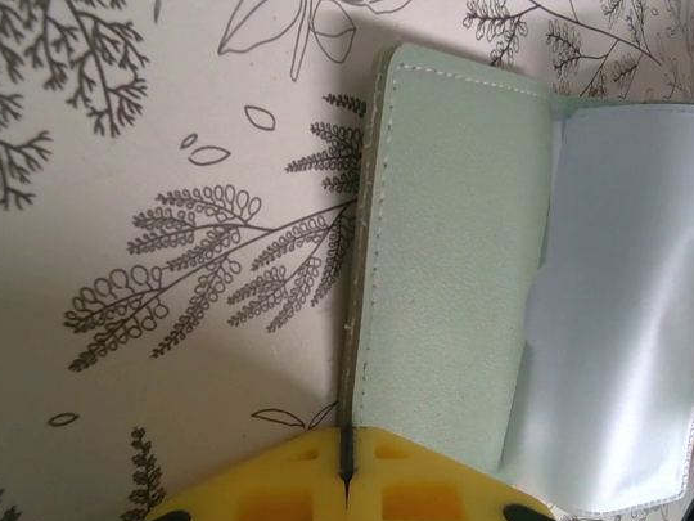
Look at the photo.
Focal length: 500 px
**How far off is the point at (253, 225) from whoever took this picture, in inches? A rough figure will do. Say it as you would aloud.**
Three inches

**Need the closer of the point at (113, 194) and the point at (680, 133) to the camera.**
The point at (113, 194)

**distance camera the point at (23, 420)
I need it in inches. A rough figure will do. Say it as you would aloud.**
Two inches

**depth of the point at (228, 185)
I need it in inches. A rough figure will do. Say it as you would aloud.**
Three inches

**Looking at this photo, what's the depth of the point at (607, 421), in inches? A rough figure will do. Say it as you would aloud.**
Five inches

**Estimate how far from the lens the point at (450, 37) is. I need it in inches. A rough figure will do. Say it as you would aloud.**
Four inches

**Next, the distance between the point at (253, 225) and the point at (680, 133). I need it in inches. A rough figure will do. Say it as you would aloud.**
Four inches

